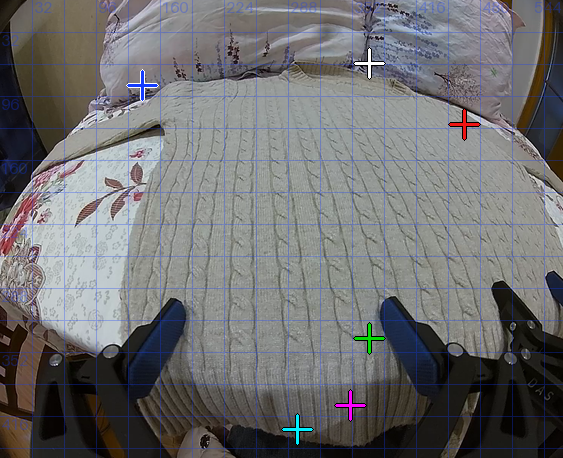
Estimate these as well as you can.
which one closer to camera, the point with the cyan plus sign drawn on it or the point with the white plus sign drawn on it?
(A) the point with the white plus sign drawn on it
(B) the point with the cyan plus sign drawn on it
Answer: B
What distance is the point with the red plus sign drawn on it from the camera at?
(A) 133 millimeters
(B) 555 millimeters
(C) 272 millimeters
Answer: C
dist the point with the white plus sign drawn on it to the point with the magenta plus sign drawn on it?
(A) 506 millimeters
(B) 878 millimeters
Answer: A
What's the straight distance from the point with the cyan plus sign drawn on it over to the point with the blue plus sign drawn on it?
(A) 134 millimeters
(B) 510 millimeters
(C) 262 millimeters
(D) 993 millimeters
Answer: B
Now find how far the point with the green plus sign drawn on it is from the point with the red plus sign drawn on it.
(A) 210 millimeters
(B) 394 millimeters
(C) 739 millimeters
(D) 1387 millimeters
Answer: B
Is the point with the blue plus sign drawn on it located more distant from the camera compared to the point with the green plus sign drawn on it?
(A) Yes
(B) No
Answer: A
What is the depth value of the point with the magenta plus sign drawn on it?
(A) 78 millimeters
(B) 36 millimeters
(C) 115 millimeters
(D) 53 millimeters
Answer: A
